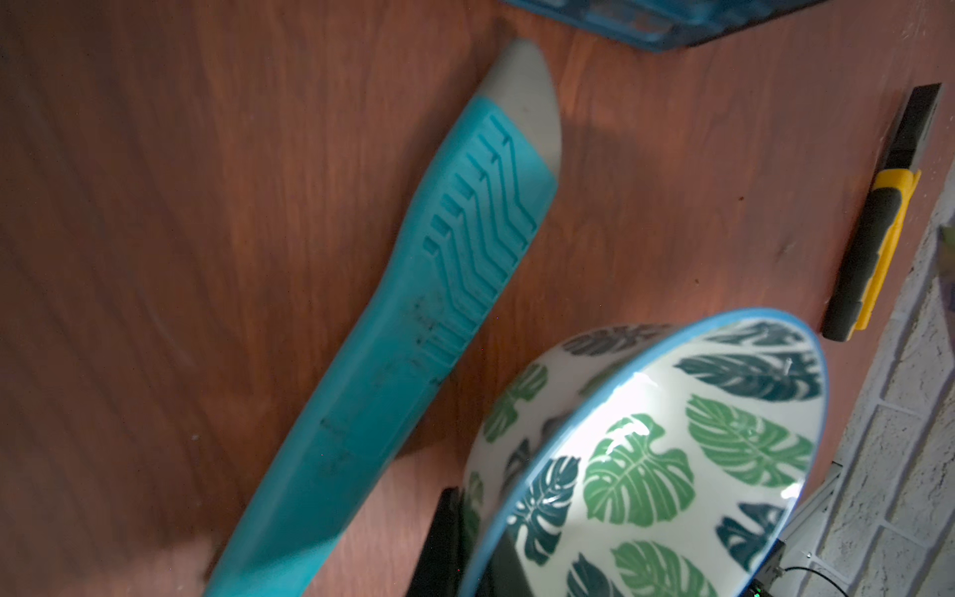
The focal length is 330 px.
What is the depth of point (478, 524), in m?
0.07
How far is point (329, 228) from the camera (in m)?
0.08
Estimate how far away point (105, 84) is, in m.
0.06
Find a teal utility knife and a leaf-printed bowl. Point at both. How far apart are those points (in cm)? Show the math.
Teal utility knife: pixel (485, 191), depth: about 8.0 cm
Leaf-printed bowl: pixel (641, 458), depth: about 13.7 cm
Gap across the image: about 10.7 cm
Depth gap = 13.7 - 8.0 = 5.7 cm
Distance = sqrt(gap across the image^2 + depth gap^2) = sqrt(10.7^2 + 5.7^2) = 12.1 cm
